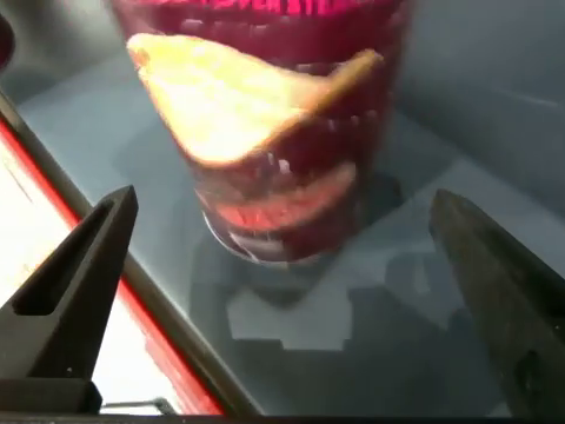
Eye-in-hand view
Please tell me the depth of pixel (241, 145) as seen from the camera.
Around 8.3 cm.

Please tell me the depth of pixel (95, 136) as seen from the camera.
Around 19.0 cm.

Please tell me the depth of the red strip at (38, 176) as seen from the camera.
Around 18.2 cm.

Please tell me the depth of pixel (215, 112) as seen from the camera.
Around 7.6 cm.

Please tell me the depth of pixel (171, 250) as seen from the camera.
Around 16.2 cm.

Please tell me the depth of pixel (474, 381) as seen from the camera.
Around 13.6 cm.

